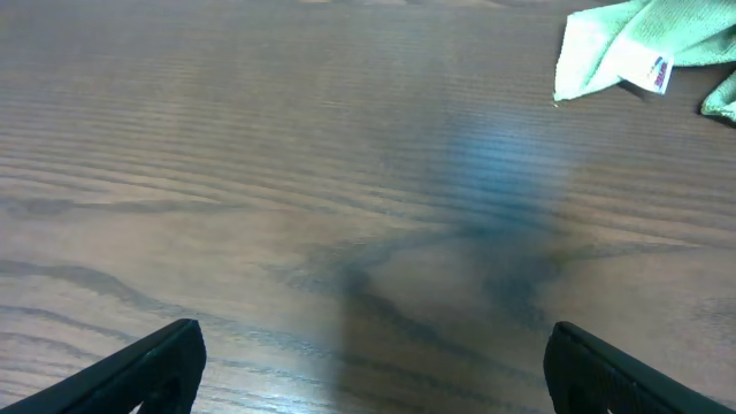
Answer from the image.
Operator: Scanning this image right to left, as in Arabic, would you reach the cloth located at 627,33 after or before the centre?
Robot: Before
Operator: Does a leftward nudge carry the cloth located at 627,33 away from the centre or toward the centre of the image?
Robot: Toward the centre
